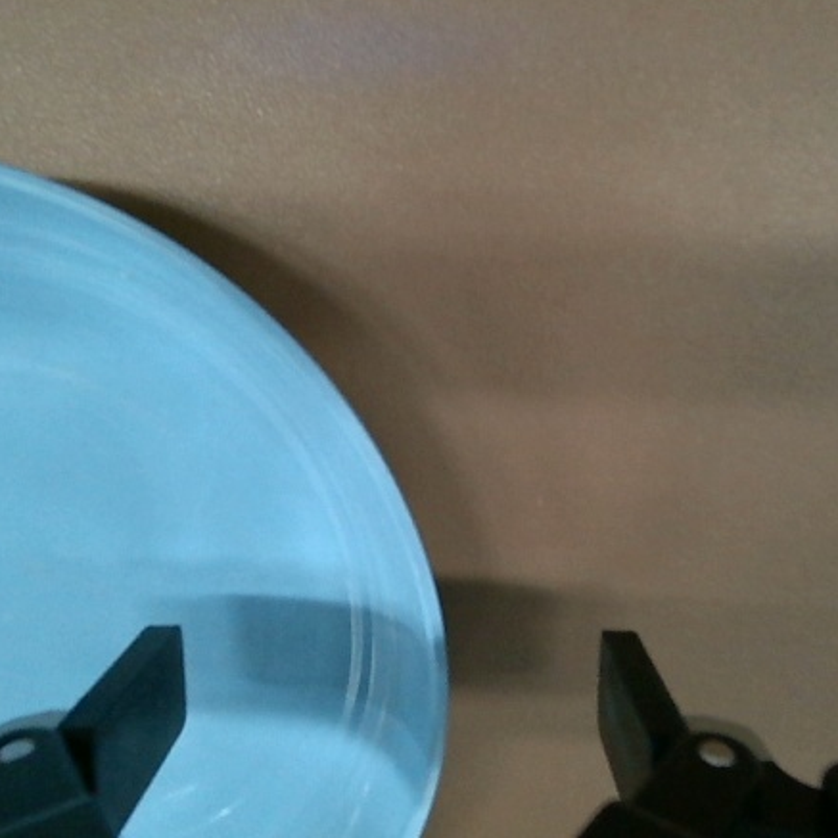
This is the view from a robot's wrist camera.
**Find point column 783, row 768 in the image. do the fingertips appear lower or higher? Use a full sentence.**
In the image, the fingertips appear higher than point column 783, row 768.

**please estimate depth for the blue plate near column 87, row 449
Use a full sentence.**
Seen from the camera, the blue plate near column 87, row 449 lies at a depth of 15.1 cm.

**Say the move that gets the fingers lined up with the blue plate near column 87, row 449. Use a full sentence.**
Depth aside, aligning with the blue plate near column 87, row 449 needs a move of 6.3 cm left and 4.7 cm up.

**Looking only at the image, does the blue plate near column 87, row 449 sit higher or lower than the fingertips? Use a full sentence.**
The blue plate near column 87, row 449 is higher in the image.

